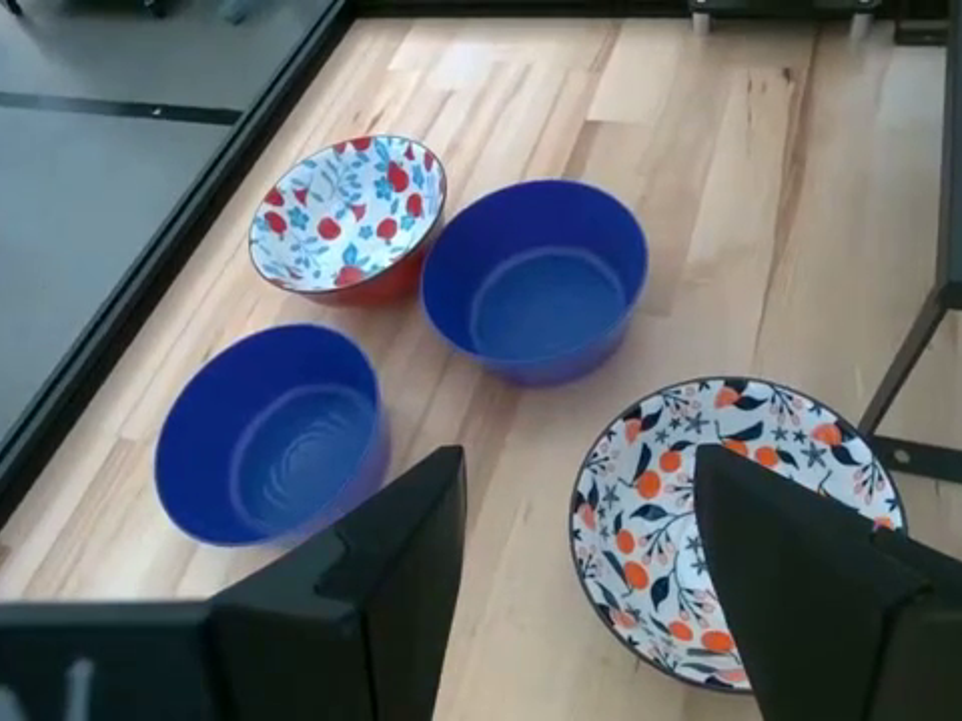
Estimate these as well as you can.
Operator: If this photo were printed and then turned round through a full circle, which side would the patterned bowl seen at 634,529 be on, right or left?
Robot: right
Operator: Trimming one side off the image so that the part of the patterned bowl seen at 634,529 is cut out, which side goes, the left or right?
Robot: right
